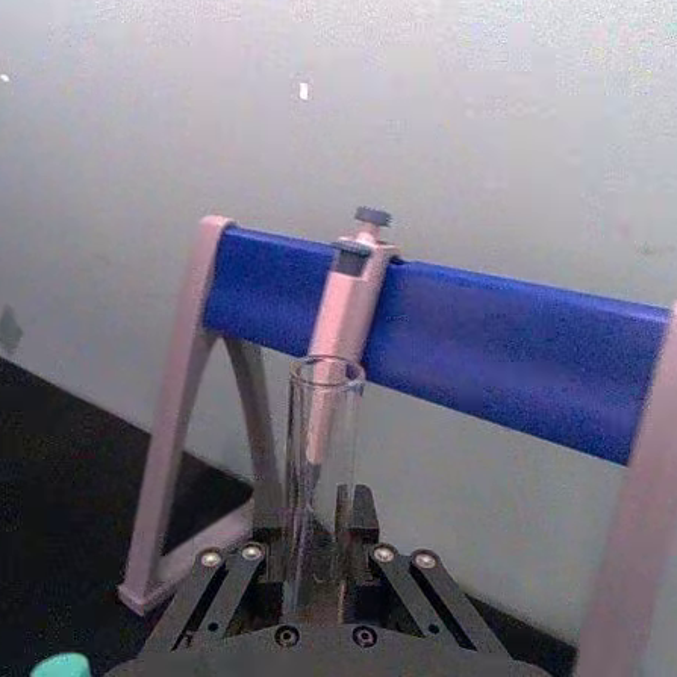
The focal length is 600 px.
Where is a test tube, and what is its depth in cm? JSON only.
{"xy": [314, 567], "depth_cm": 14.1}
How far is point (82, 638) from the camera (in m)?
0.398
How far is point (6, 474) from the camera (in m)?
0.574
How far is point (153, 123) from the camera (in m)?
0.567
